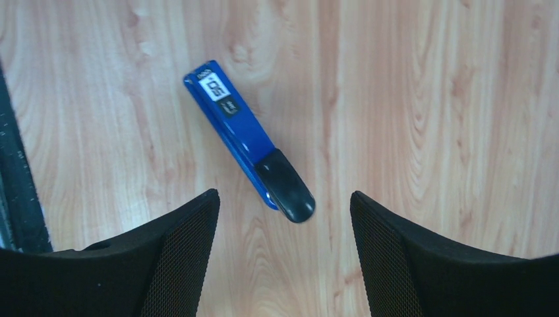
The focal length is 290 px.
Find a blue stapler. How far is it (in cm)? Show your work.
Location: (280, 186)
Edges: (197, 68), (304, 221)
Span in the image = √((304 − 197)² + (221 − 68)²) = 187 px
Real span ≈ 14.3 cm
Depth = focal length × real span ÷ span in the image = 290 × 14.3 ÷ 187 = 22.2 cm
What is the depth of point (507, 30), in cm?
35.1
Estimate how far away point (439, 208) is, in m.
0.367
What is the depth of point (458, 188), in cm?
37.3
